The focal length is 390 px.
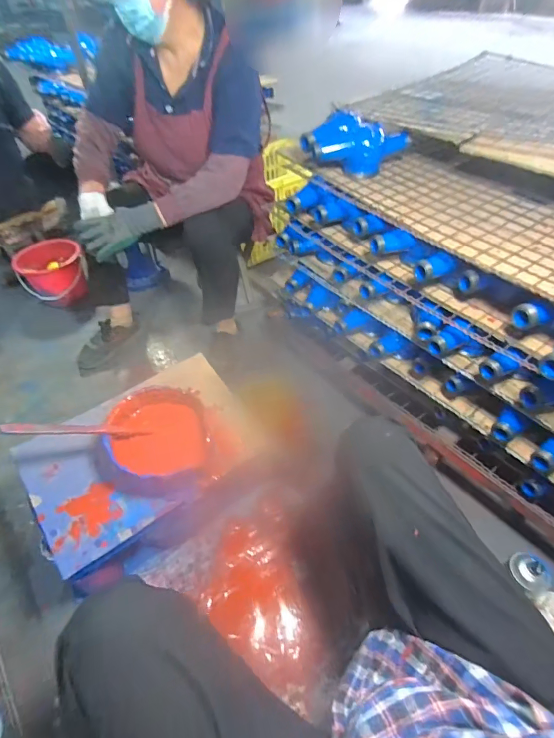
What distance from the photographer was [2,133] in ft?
4.08

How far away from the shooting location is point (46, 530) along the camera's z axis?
60.7cm

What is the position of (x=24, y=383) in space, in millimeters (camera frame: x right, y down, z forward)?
(-753, 44, 1170)

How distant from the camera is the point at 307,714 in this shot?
0.63m

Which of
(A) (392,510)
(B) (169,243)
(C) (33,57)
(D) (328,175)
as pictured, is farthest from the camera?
(C) (33,57)

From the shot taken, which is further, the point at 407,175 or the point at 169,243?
the point at 169,243

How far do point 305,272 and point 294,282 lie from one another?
0.04m

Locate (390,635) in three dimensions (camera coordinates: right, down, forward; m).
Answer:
(0.133, 0.312, 0.459)

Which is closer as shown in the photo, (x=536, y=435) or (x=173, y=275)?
(x=536, y=435)

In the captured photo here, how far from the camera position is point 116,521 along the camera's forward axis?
630 mm

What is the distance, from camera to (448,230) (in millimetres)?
707

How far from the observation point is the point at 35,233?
5.025 feet

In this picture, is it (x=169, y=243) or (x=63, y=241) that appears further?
(x=169, y=243)

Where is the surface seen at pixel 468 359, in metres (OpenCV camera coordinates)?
(0.369, -0.018, 0.757)

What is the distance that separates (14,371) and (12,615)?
0.70 m

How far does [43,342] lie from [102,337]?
11.16 inches

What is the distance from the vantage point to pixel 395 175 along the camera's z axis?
2.905 ft

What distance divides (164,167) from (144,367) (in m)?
0.57

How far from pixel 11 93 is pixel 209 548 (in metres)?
1.51

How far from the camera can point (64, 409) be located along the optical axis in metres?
1.12

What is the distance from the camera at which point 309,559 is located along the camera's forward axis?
774 mm

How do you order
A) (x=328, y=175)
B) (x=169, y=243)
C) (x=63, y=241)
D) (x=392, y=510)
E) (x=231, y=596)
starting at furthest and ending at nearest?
(x=169, y=243), (x=63, y=241), (x=328, y=175), (x=231, y=596), (x=392, y=510)

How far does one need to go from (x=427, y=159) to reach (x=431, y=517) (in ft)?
2.72
